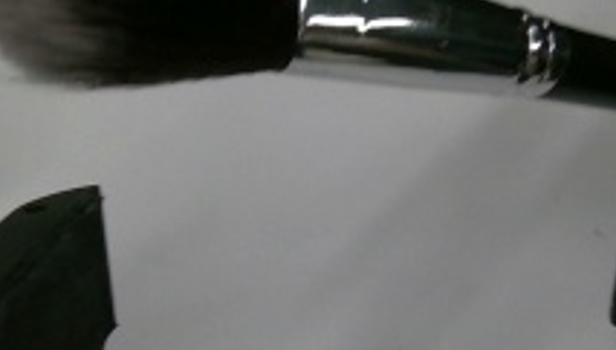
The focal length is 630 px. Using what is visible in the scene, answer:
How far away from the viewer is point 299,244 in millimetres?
198

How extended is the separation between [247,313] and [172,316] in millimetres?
21

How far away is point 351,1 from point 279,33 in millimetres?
11

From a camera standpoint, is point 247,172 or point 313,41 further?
point 247,172

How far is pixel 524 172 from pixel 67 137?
16.2 centimetres

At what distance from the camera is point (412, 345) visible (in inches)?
7.10

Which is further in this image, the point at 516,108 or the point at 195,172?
the point at 516,108

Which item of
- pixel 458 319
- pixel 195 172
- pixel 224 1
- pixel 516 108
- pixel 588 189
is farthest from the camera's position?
pixel 516 108

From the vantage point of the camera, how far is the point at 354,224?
20.5cm

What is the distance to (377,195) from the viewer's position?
0.21m

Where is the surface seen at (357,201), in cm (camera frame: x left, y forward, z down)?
(-1.7, 21.2, 0.9)

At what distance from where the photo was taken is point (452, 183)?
0.22 meters

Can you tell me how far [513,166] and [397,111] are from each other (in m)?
0.05

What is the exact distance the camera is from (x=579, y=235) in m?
0.22

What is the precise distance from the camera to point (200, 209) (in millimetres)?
200

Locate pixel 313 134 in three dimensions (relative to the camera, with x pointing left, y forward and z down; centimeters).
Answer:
(-0.2, 22.8, -1.4)

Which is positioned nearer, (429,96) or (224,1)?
(224,1)

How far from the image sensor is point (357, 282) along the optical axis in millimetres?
192

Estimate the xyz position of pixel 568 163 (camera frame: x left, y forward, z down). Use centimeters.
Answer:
(-9.9, 23.8, -0.4)

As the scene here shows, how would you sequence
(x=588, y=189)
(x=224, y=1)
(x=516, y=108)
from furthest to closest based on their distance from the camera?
(x=516, y=108), (x=588, y=189), (x=224, y=1)

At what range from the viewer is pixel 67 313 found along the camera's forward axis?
0.274 ft

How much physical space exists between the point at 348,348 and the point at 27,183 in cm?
11.1

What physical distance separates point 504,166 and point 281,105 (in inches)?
3.37
